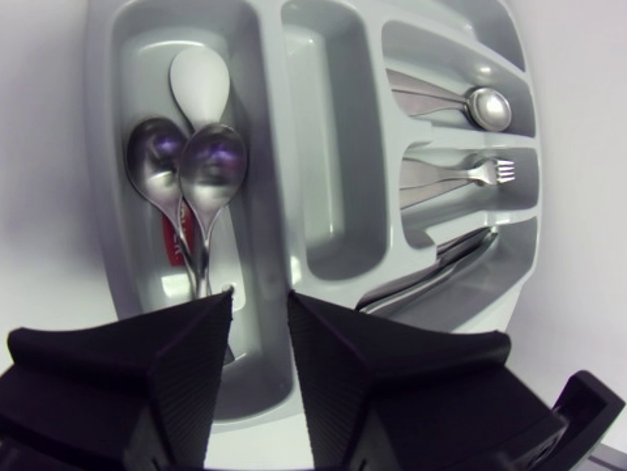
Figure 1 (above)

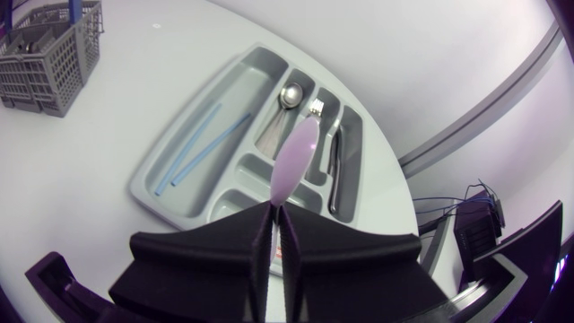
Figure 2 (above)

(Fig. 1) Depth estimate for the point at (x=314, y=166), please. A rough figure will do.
6 inches, roughly.

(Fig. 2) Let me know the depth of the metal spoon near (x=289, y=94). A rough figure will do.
About 15 inches.

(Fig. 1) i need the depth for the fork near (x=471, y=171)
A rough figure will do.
9 inches or so.

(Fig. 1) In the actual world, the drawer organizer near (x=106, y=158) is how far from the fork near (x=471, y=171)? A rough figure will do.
About 10 inches.

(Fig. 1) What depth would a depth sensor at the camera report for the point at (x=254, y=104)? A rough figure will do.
Somewhere near 4 inches.

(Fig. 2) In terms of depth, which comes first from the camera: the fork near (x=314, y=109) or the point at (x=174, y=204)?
It looks like the point at (x=174, y=204) is nearer.

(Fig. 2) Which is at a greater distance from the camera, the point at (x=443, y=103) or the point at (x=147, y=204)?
The point at (x=443, y=103), by depth.

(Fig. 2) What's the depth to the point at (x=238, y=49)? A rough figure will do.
17 inches, roughly.

